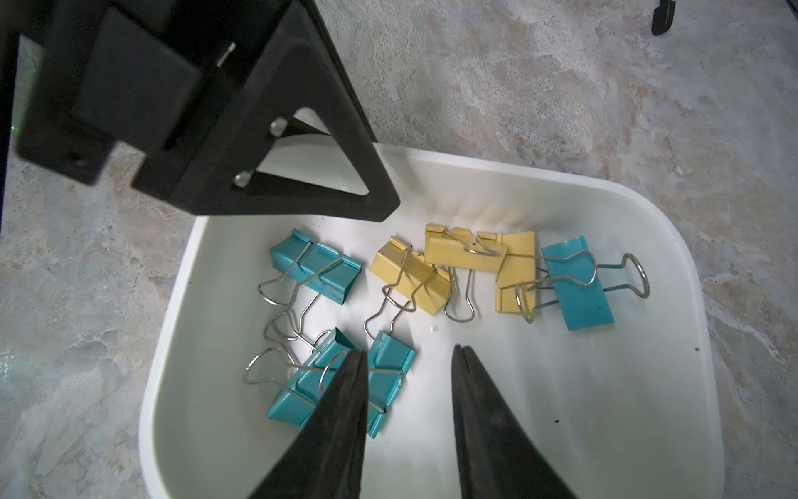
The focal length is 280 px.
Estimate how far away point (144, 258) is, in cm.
19.6
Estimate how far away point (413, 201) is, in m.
0.166
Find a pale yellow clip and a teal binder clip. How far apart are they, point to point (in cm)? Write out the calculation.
Pale yellow clip: pixel (453, 248), depth ≈ 17.9 cm
Teal binder clip: pixel (314, 264), depth ≈ 18.0 cm
Offset in the image plane ≈ 8.9 cm
Depth offset = 18.0 − 17.9 = 0.1 cm
Total distance = √(offset in the image plane² + depth offset²) = √(8.9² + 0.1²) = 8.9 cm
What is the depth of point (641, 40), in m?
0.278
